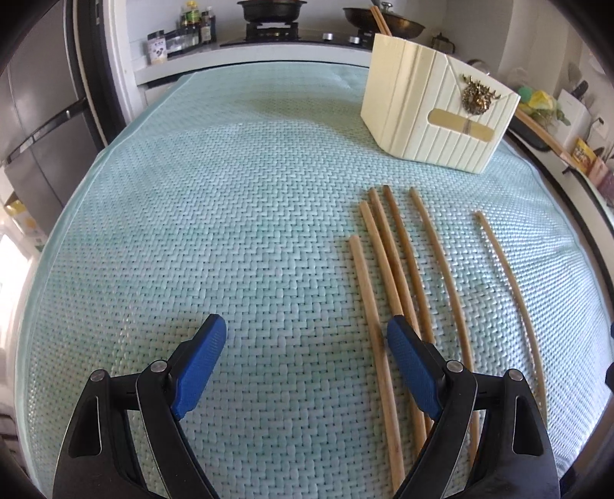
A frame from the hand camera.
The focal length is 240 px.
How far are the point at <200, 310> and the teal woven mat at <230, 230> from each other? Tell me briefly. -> They're about 6.0 cm apart.
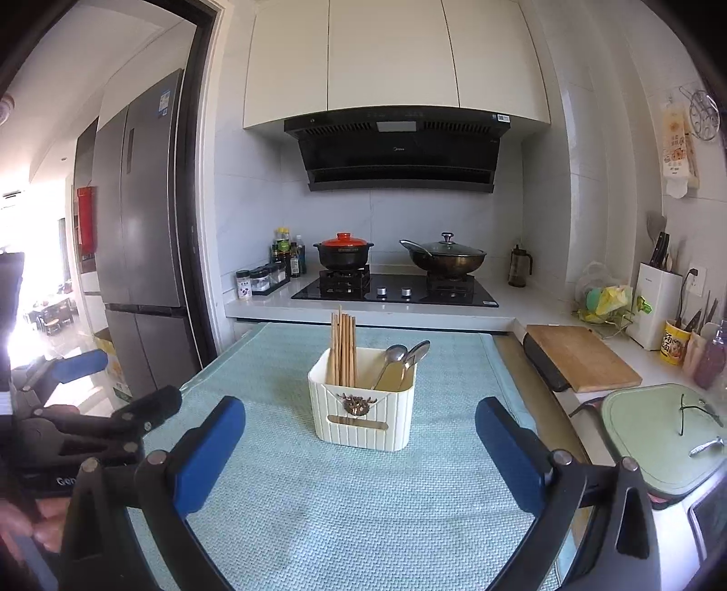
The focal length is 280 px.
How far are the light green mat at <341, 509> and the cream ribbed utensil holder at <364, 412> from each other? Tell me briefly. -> They're about 15.1 cm apart.
